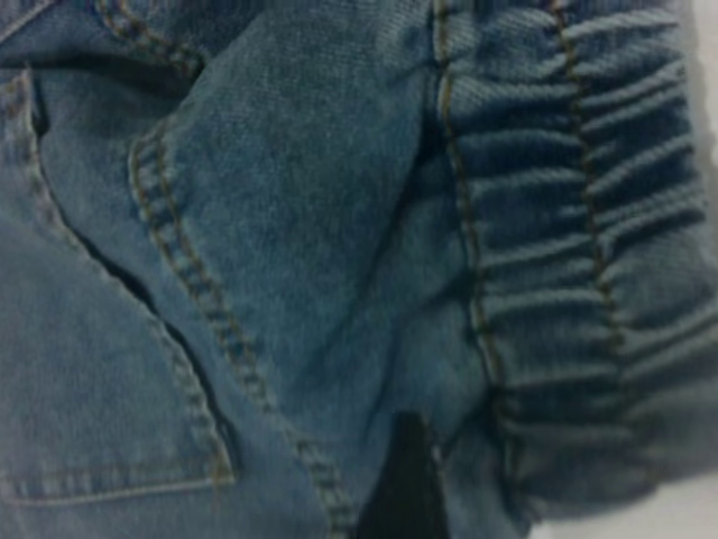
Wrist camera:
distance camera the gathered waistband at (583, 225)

Close to 11.3 cm.

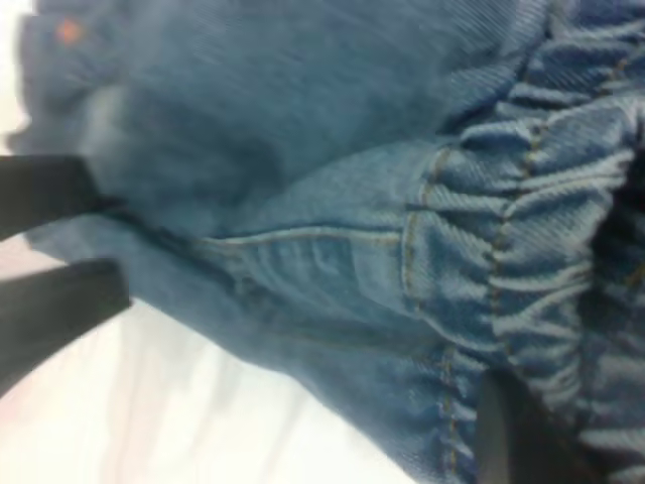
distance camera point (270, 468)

Close to 31.3 cm.

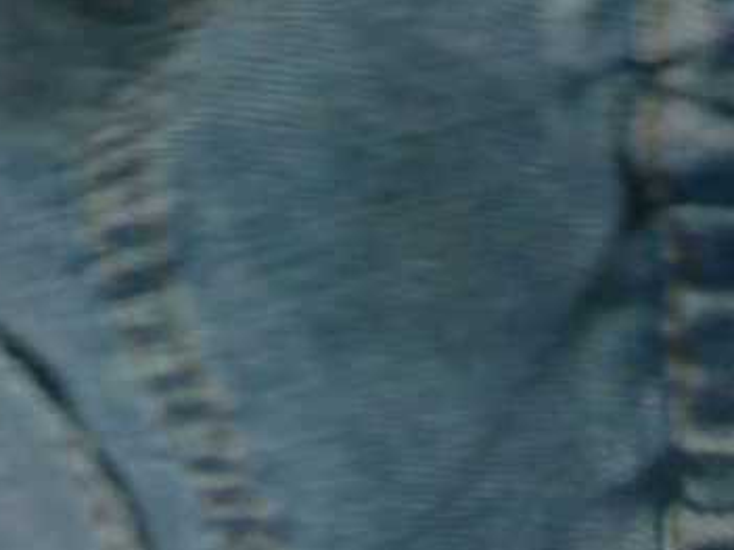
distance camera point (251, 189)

Close to 12.8 cm.

